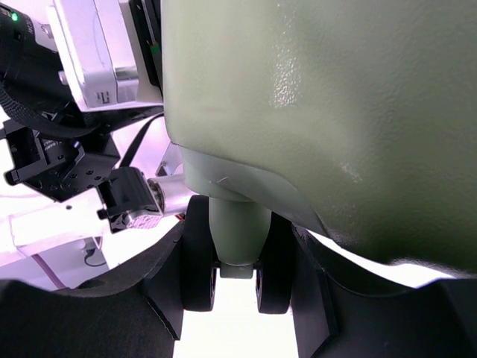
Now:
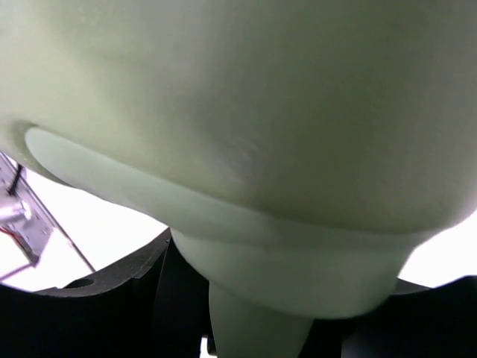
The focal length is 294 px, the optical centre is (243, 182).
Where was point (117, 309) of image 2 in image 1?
on the gripper
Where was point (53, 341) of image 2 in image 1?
on the gripper
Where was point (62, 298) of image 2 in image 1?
on the gripper
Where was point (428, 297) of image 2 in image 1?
on the gripper
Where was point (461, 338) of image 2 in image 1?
on the gripper
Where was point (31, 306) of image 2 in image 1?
on the gripper
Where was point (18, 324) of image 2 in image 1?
on the gripper
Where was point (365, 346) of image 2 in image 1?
on the gripper
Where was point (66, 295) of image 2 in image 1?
on the gripper
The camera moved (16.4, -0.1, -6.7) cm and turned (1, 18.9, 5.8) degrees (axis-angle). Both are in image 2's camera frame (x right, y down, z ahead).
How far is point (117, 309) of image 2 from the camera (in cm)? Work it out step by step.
Same point in image 1: it moves with the camera, so can't triangulate
Depth ~ 5.6 cm
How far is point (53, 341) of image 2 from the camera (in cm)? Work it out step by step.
Same point in image 1: it moves with the camera, so can't triangulate
Depth ~ 4.3 cm
